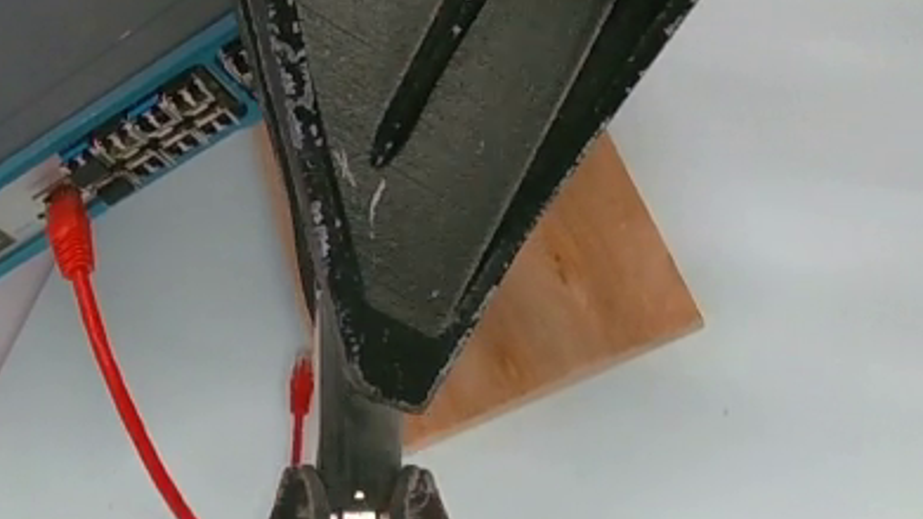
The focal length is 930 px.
<question>What is the depth value of the blue port strip at pixel (64, 140), in mm?</question>
<answer>297 millimetres.</answer>
<question>How far must I translate sideways so my jaws align with the blue port strip at pixel (64, 140), in mm?</question>
<answer>99 millimetres to the left.</answer>
